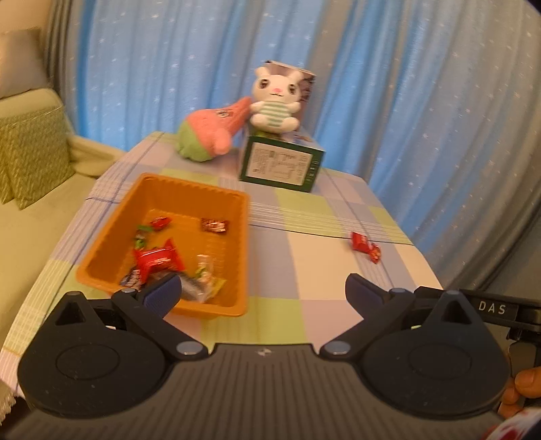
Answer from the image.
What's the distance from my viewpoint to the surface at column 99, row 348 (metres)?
Roughly 0.051 m.
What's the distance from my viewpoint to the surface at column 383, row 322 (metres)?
Roughly 0.070 m.
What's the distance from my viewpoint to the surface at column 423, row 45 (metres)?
Roughly 0.650 m.
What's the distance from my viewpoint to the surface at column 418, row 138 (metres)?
Roughly 0.859 m.
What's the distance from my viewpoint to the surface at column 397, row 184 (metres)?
Roughly 0.981 m.
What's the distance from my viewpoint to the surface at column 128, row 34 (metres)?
Roughly 0.819 m.
